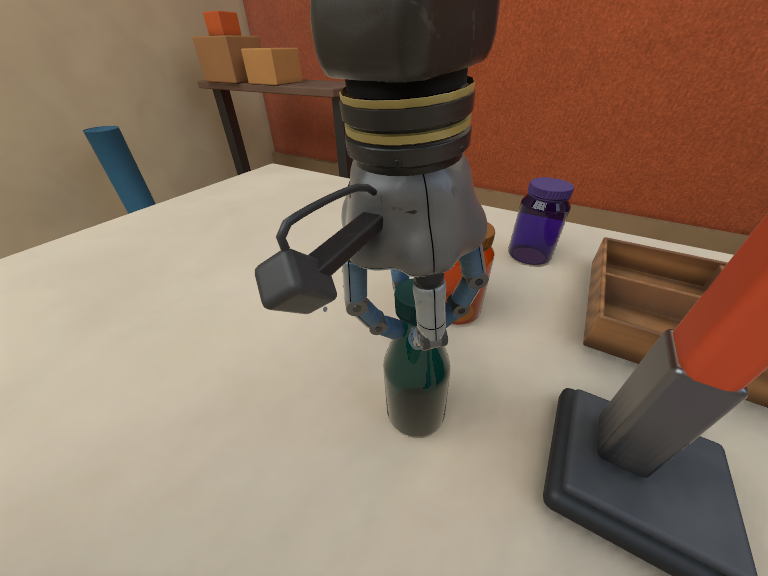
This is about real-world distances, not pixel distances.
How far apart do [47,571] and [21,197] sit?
112.98 inches

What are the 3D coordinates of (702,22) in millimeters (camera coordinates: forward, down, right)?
(1600, -1364, 1636)

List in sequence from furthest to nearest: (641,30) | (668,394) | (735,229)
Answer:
1. (735,229)
2. (641,30)
3. (668,394)

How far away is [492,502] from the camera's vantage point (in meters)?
0.261

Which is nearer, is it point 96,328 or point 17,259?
point 96,328

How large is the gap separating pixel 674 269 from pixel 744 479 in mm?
316

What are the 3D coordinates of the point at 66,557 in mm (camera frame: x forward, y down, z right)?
(235, 204, -240)

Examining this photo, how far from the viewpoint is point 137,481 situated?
276 mm

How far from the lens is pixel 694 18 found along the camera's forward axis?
5.269ft

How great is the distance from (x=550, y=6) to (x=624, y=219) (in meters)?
1.420

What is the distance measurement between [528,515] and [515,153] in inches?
101.31

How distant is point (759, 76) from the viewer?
160.0 centimetres

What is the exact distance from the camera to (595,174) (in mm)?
2172

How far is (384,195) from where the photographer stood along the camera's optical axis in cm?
14.0

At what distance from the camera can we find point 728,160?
1.814 m

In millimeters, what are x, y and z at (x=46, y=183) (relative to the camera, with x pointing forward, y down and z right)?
(2095, -703, -2269)

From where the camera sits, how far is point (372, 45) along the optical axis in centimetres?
10.5

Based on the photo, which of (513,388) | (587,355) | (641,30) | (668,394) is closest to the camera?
(668,394)

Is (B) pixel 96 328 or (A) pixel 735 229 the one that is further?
(A) pixel 735 229

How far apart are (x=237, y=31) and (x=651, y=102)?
2757 millimetres

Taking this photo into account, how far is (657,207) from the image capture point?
2.096m

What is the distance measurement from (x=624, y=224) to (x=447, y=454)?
258.8 centimetres

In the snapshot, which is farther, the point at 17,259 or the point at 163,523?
the point at 17,259
